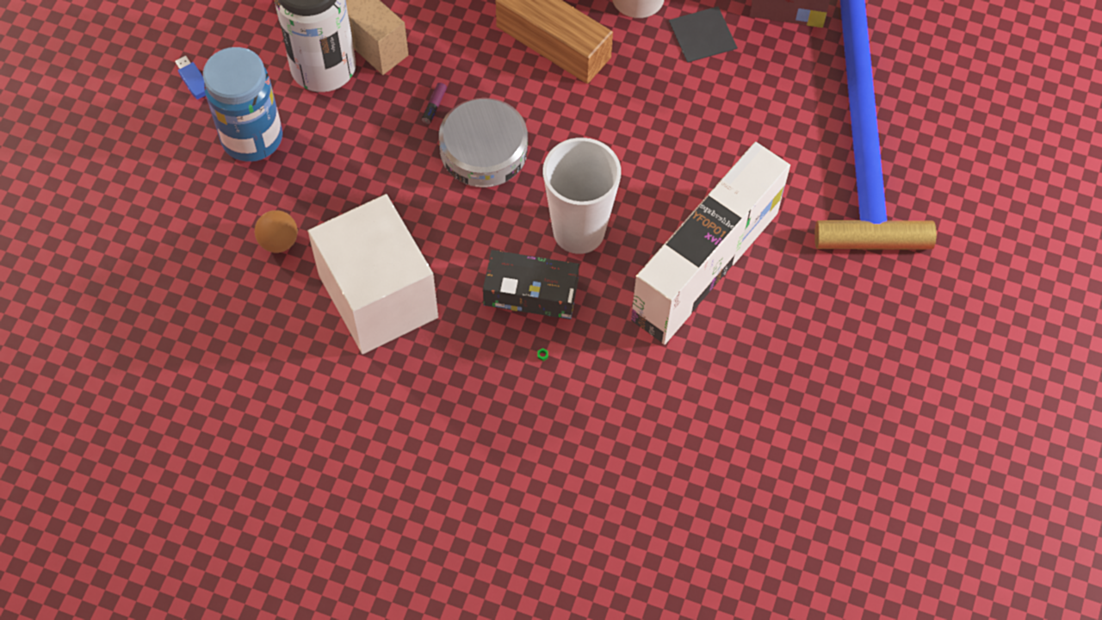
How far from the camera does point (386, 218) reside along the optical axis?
4.918 feet

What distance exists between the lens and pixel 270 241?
1.555 m

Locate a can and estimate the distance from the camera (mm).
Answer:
[483, 142], 1600 mm

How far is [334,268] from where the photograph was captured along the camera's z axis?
4.843 ft

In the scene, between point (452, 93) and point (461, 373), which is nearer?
point (461, 373)

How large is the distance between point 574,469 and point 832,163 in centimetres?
40.9

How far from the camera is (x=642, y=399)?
1521mm

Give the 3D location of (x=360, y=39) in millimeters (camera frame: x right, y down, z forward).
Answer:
(-189, -268, 1655)

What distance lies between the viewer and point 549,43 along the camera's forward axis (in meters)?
1.657

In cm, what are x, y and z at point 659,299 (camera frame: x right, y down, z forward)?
(9.6, -1.0, 147.7)

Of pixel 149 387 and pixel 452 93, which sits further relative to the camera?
pixel 452 93

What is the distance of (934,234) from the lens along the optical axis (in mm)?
1571

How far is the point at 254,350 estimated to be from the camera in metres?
1.539

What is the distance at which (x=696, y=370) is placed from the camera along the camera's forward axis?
153.4 centimetres

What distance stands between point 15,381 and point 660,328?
591 millimetres

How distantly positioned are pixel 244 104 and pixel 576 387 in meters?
0.402

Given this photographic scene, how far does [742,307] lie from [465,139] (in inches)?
12.17
